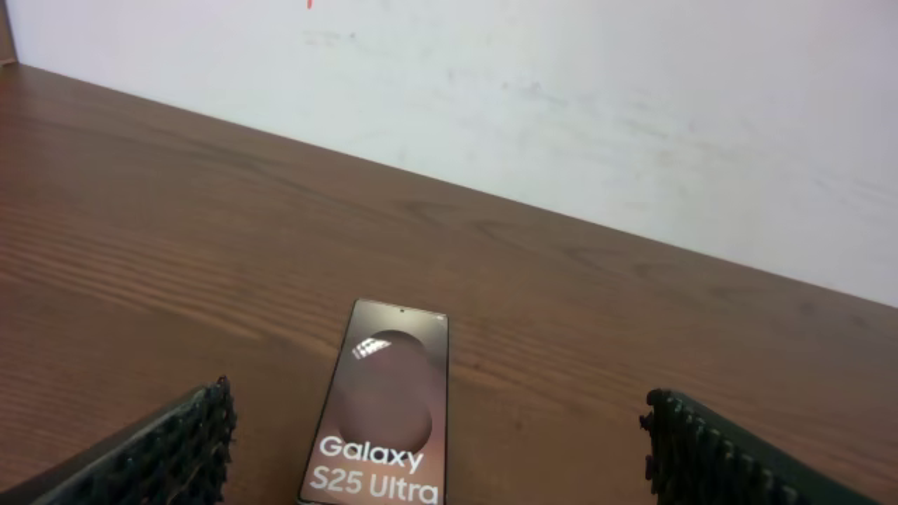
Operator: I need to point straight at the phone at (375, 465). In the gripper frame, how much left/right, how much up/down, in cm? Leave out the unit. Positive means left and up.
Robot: (4.1, -13.9)
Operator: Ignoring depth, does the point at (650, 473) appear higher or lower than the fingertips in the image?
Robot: lower
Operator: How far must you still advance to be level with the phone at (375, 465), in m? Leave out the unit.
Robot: 0.099
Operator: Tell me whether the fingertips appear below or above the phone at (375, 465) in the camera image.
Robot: above
